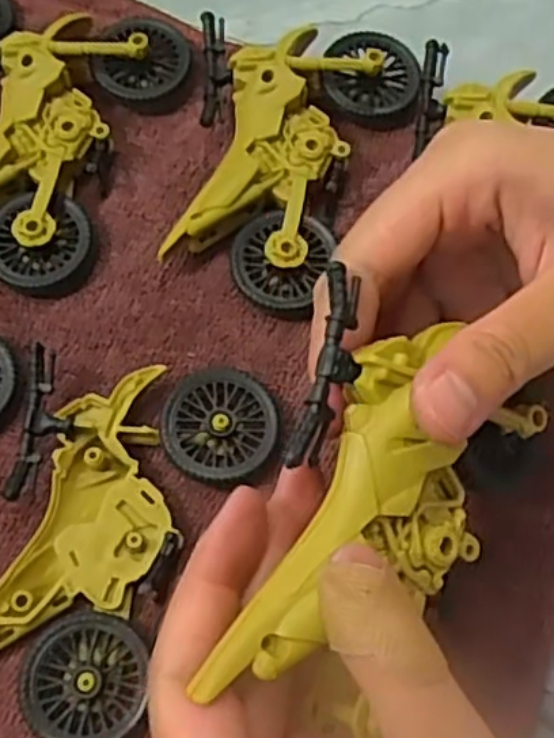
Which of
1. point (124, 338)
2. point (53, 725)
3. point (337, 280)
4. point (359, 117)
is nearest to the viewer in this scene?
point (337, 280)

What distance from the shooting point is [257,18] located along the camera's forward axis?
35.0 centimetres

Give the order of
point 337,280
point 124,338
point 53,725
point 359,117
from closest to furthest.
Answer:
point 337,280 < point 53,725 < point 124,338 < point 359,117

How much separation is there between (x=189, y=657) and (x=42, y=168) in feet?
0.629

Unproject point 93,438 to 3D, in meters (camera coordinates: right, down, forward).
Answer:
(-0.058, 0.022, 0.262)

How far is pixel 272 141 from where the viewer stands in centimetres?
29.5

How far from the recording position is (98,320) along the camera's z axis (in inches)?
11.22

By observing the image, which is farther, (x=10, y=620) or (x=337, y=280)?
(x=10, y=620)

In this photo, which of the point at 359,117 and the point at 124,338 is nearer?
the point at 124,338

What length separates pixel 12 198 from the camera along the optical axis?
298 millimetres

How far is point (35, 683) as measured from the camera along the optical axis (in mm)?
231

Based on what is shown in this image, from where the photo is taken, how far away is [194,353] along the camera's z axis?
0.924 ft

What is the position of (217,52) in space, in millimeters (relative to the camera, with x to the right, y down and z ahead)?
(-22, -117, 313)

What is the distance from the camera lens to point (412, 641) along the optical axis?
0.159 metres

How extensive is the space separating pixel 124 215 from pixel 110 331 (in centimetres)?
4.7

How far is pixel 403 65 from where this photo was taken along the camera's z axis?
12.46 inches

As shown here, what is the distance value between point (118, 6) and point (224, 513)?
0.246 meters

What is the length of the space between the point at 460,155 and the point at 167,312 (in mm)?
125

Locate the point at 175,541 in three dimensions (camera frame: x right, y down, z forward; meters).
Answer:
(-0.030, 0.052, 0.250)

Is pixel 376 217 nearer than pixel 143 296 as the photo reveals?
Yes

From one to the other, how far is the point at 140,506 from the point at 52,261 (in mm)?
94

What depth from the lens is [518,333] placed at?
18.6cm

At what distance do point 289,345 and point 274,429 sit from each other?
33mm
